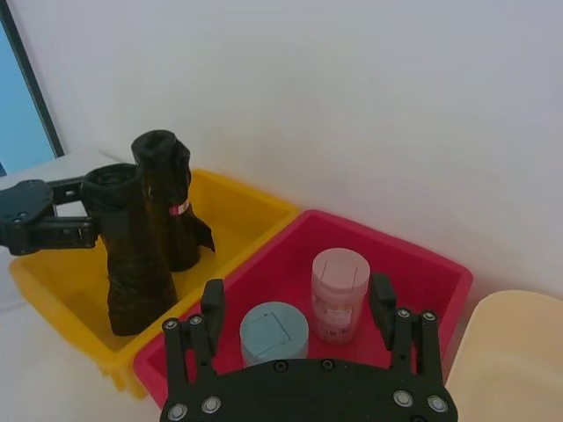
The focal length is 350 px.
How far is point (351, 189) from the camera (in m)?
0.368
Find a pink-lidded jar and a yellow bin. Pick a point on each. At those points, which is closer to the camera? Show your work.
Pink-lidded jar: at (340, 270), depth ≈ 29.4 cm
Yellow bin: at (63, 283), depth ≈ 36.5 cm
Compare the depths: 29.4 < 36.5
Closer: pink-lidded jar
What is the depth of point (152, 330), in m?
0.261
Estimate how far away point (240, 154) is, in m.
0.445
